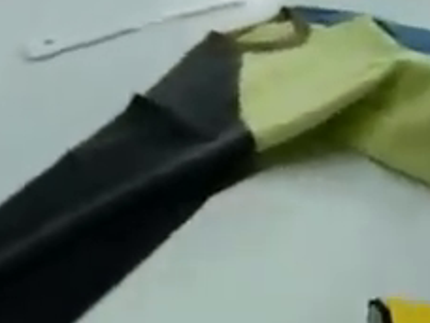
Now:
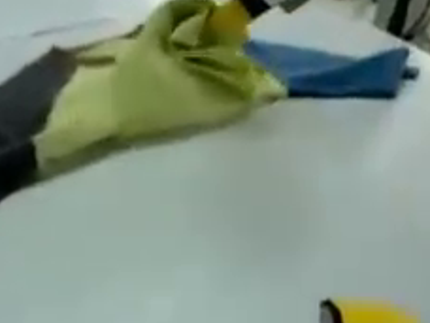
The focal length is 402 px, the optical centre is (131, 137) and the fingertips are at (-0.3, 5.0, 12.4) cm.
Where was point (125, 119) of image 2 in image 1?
[315, 107]
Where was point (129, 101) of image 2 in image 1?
[310, 87]
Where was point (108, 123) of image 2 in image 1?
[302, 111]
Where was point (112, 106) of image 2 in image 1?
[297, 93]
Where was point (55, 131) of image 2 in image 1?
[256, 120]
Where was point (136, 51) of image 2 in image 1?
[294, 36]
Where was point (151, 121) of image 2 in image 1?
[338, 109]
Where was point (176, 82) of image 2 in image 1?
[342, 67]
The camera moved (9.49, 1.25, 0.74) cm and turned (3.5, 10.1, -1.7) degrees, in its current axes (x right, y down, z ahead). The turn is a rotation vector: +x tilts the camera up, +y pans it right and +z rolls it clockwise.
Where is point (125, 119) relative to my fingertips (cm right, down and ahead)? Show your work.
Same point in image 1: (315, 107)
Lens distortion: too large to triangulate
Depth by eye ~ 29.8 cm
Right of the camera = (x - centre x) * depth / focal length = (125 - 131) * 29.8 / 402 = -0.4 cm
Down from the camera = (y - centre y) * depth / focal length = (119 - 137) * 29.8 / 402 = -1.3 cm
Offset = (right, down, depth) - fingertips = (-0.4, -1.3, 29.8) - (-0.3, 5.0, 12.4) = (-0.1, -6.3, 17.4) cm
If I closed now, would that point be between the fingertips? no
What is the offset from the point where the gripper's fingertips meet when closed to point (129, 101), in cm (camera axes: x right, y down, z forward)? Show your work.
Same point in image 1: (310, 87)
Lens distortion: too large to triangulate
Depth by eye ~ 30.6 cm
Right of the camera = (x - centre x) * depth / focal length = (129 - 131) * 30.6 / 402 = -0.2 cm
Down from the camera = (y - centre y) * depth / focal length = (101 - 137) * 30.6 / 402 = -2.7 cm
Offset = (right, down, depth) - fingertips = (-0.2, -2.7, 30.6) - (-0.3, 5.0, 12.4) = (0.1, -7.7, 18.2) cm
If I closed now, would that point be between the fingertips? no
